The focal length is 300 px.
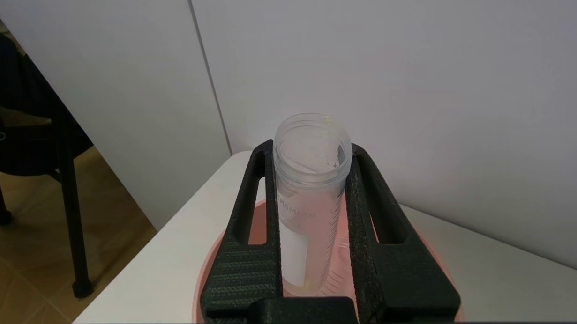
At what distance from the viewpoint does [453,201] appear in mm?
269

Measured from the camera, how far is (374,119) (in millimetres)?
249

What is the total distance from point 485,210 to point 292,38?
216 millimetres

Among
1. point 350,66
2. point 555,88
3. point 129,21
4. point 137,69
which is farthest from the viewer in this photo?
point 137,69

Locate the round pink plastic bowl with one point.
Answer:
(257, 216)

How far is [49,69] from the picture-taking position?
1.577ft

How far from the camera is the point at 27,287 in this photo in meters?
1.036

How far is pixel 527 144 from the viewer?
0.202m

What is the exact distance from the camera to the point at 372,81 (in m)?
0.225

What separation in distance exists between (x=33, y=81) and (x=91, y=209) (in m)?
0.779

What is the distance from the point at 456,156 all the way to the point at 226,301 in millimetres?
225

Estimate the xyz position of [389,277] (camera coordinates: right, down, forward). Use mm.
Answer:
(23, 27, 70)

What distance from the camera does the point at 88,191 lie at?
1.362m

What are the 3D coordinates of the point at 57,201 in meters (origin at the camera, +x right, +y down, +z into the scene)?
(-1.023, 0.174, 1.316)

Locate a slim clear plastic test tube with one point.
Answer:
(310, 201)

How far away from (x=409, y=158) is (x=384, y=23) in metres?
0.117

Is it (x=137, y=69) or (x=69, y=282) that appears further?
(x=69, y=282)

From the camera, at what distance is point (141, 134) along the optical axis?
18.97 inches

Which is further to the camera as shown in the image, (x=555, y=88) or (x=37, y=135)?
(x=37, y=135)
